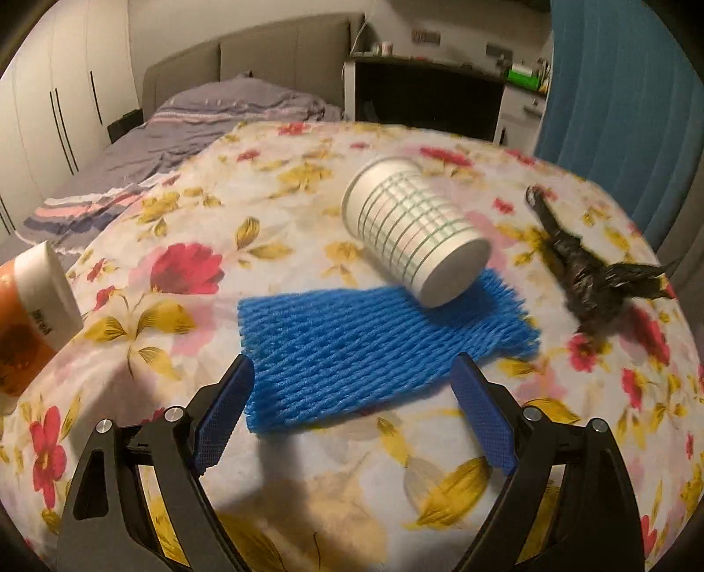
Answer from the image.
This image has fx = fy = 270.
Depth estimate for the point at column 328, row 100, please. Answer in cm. Somewhere near 123.6 centimetres.
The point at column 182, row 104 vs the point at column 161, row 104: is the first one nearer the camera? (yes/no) yes
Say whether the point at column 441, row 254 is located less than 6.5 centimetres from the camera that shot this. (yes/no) no
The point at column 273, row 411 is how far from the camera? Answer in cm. I'd say 11.5 centimetres.
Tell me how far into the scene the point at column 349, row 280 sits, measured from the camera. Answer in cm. That's 18.1 centimetres.
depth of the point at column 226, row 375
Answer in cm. It's about 9.3 centimetres away.
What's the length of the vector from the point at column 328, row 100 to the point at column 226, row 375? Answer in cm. It comes to 155.9 centimetres.
